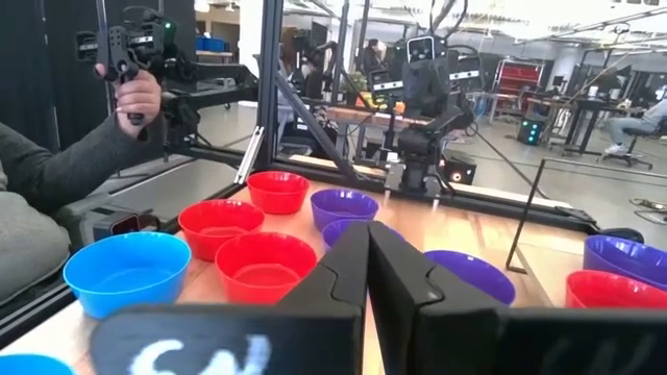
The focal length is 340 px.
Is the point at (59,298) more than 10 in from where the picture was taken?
Yes.
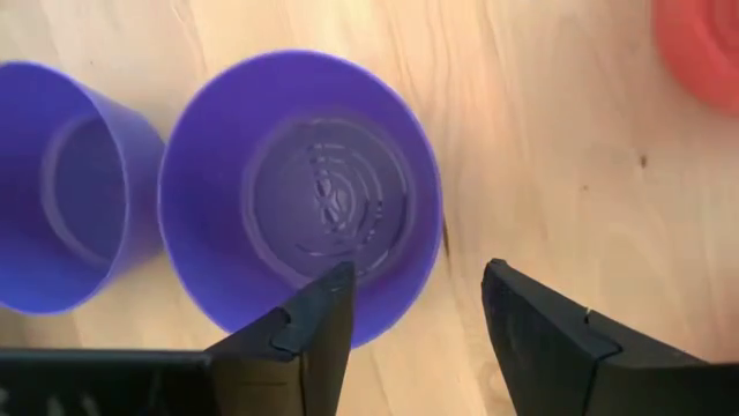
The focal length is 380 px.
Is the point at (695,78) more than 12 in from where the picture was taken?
No.
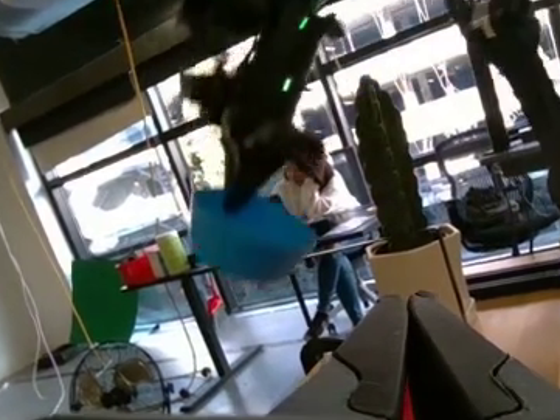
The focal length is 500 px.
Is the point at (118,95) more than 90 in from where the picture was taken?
Yes.
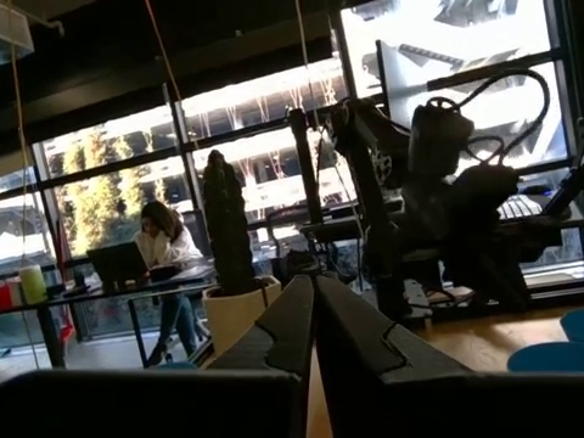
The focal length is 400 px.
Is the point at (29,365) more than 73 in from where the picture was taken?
Yes.
